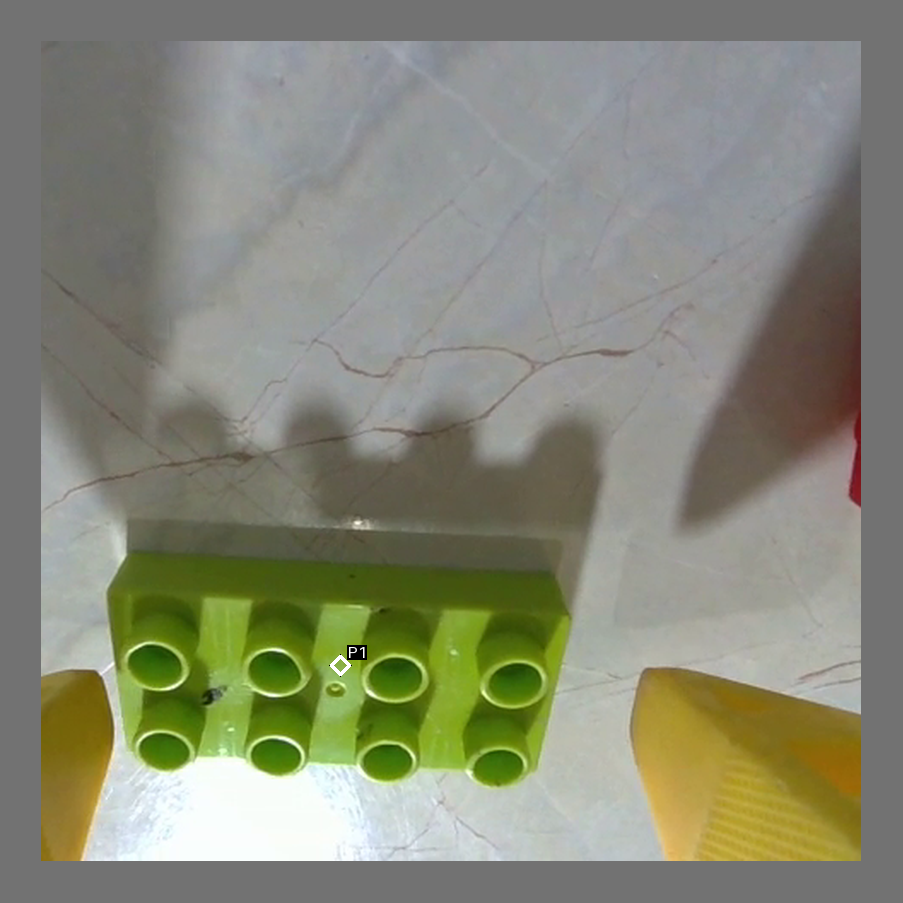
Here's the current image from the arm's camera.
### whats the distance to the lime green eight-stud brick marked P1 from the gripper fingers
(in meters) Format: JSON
{"answer_m": 0.007}

